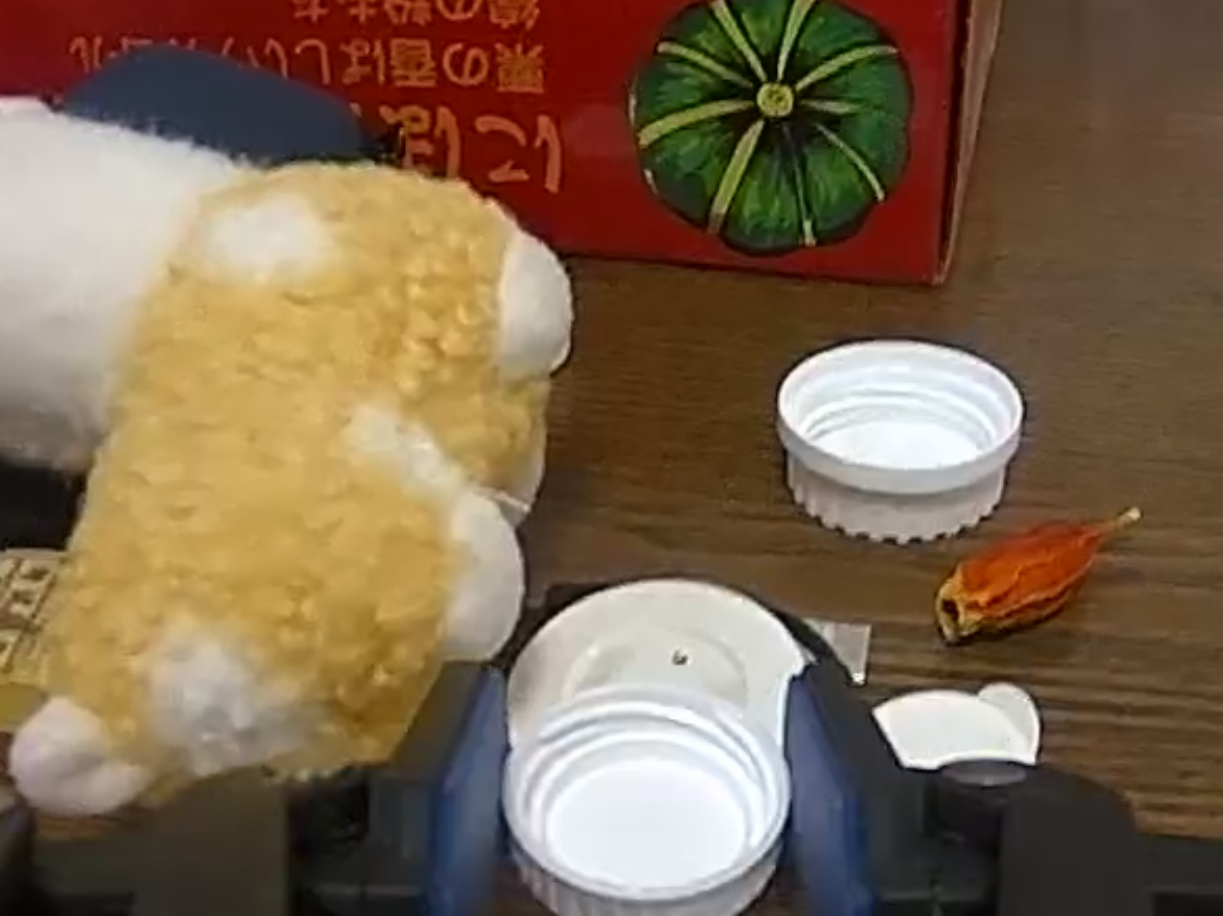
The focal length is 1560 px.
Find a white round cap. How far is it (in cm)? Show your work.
Location: (891, 433)
Edge pixels: (785, 440), (1019, 440)
Size in pixels = 1019 − 785 = 234 px
Real size ≈ 3.8 cm
Distance from the camera = focal length × real size ÷ size in pixels = 1560 × 3.8 ÷ 234 = 25.3 cm
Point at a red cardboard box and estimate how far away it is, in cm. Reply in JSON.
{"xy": [682, 28], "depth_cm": 31.5}
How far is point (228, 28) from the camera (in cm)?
34.2
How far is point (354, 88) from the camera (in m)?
0.342
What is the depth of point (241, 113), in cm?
31.5
